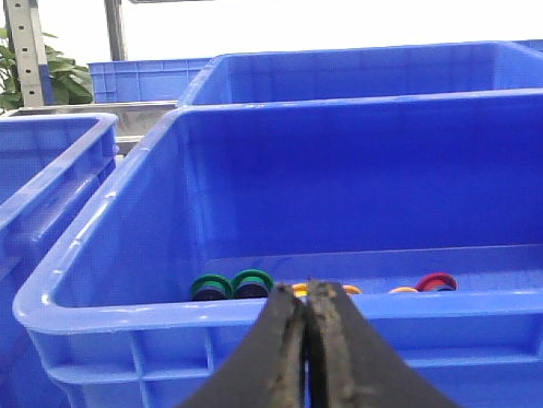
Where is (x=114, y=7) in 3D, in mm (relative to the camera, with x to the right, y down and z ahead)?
(-507, -636, 1784)

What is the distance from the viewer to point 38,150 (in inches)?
20.01

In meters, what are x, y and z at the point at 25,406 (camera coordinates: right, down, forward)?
(-0.137, 0.113, 0.314)

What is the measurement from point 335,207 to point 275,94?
300mm

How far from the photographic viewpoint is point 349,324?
0.092 m

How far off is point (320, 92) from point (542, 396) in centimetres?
59.3

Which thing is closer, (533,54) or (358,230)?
(358,230)

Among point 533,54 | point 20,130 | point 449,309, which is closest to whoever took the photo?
point 449,309

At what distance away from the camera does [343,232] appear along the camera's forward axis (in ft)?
1.747

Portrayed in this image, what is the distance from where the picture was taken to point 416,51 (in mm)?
737

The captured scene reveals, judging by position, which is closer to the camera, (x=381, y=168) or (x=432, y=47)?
(x=381, y=168)

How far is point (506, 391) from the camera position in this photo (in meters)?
0.225

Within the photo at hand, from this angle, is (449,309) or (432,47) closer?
(449,309)

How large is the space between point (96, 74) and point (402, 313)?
1368mm

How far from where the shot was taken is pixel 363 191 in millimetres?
514

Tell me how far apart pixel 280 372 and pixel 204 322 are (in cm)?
13.2

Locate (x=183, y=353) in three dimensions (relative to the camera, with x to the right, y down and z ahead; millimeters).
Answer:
(-35, 60, 219)

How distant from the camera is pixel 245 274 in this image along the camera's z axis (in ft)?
1.510

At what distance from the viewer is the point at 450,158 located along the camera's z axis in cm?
49.7

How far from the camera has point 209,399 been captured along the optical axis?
0.231ft

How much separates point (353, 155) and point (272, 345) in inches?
16.75

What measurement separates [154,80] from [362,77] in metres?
0.804

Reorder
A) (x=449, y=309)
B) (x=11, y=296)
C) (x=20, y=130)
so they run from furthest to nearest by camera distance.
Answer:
(x=20, y=130), (x=11, y=296), (x=449, y=309)
